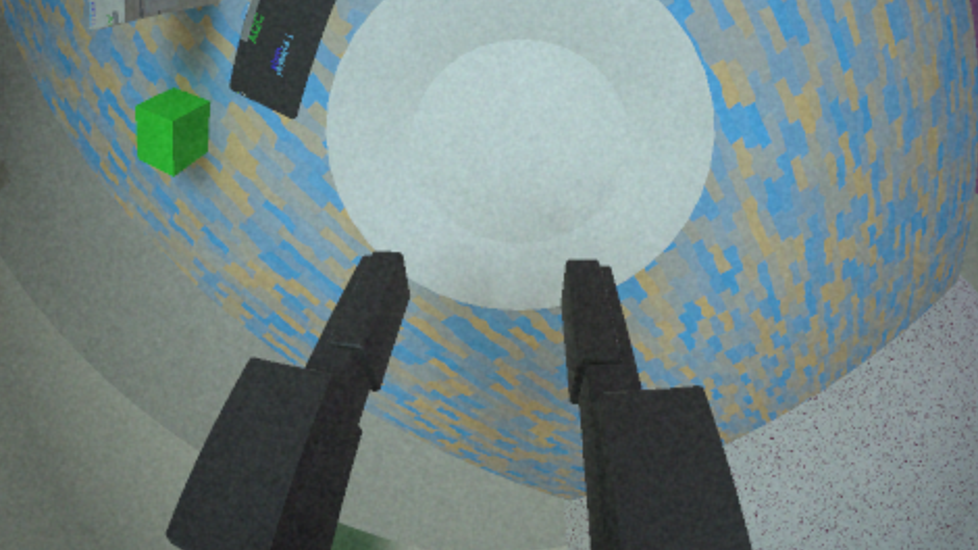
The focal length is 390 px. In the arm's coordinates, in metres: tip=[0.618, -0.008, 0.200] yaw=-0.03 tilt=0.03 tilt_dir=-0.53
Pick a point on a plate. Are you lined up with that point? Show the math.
Plate: pixel (519, 126)
Where the gripper would land: (497, 146)
Gap right in the picture ~ 0.011 m
Gap up in the picture ~ 0.011 m
Picture right, in the arm's axes = (cos(yaw), sin(yaw)) = (cos(-0.03), sin(-0.03)) = (1.000, -0.030)
Picture up, in the arm's axes = (-sin(yaw), cos(yaw)) = (0.030, 1.000)
Move = gap right * picture right + gap up * picture up = 0.011 * (1.000, -0.030) + 0.011 * (0.030, 1.000) = (0.011, 0.011) m
Goal = tip + move = (0.618, -0.008) + (0.011, 0.011) = (0.629, 0.003) m
Length of the move = sqrt(0.011**2 + 0.011**2) = 0.016 m
Lined up (within 0.02 m)? 0.016 < 0.02, so yes
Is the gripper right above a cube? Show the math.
Cube: pixel (171, 130)
Where the gripper would land: (497, 146)
Gap right in the picture ~ -0.190 m
Gap up in the picture ~ 0.031 m
Picture right, in the arm's axes = (cos(yaw), sin(yaw)) = (cos(-0.03), sin(-0.03)) = (1.000, -0.030)
Picture up, in the arm's axes = (-sin(yaw), cos(yaw)) = (0.030, 1.000)
Move = gap right * picture right + gap up * picture up = -0.190 * (1.000, -0.030) + 0.031 * (0.030, 1.000) = (-0.189, 0.037) m
Goal = tip + move = (0.618, -0.008) + (-0.189, 0.037) = (0.429, 0.029) m
Length of the move = sqrt((-0.189)**2 + 0.037**2) = 0.193 m
Lined up (within 0.02 m)? 0.193 >= 0.02, so no
